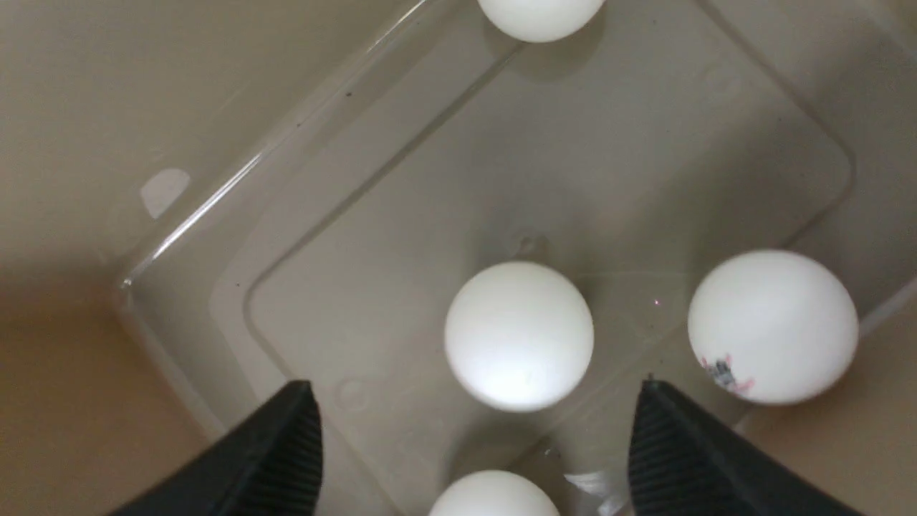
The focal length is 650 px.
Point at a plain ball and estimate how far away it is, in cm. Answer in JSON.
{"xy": [491, 493], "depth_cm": 17.3}
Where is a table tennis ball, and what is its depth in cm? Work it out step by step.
Position in the image: (771, 312)
Opposite edges: (773, 251), (773, 403)
Size in pixels = 403 − 251 = 152 px
Actual size ≈ 3.7 cm
Distance = focal length × actual size / size in pixels = 650 × 3.7 / 152 = 15.8 cm
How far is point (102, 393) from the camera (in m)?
0.19
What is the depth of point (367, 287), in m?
0.21
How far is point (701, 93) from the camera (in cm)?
18.9
